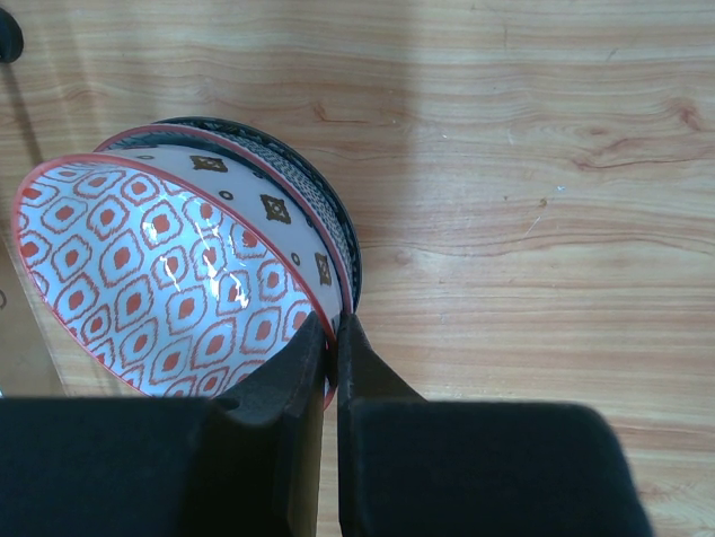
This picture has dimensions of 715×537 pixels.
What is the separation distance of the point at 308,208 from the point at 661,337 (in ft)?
0.704

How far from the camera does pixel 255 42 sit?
19.1cm

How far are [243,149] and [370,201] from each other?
93mm

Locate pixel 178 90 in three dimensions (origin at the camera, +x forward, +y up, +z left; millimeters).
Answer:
(203, 83, 84)

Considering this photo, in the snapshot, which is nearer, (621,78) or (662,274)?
(621,78)

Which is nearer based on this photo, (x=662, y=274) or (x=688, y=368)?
(x=662, y=274)

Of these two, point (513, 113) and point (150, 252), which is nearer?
point (150, 252)

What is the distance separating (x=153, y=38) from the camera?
0.194 meters

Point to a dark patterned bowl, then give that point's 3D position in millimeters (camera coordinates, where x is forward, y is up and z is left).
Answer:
(323, 191), at (157, 28, 12)

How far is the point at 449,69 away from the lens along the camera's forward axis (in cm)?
19.0

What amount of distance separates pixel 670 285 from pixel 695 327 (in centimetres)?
3.1

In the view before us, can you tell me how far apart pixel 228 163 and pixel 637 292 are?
21.4cm

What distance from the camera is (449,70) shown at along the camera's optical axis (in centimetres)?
19.0

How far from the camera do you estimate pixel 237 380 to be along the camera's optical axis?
0.163 metres

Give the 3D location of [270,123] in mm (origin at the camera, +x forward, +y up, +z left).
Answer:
(206, 68, 41)

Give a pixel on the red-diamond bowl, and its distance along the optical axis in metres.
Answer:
(165, 281), 0.163 metres

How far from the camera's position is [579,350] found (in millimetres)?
246

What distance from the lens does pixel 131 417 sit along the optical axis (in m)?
0.033

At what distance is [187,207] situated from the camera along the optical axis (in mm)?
156
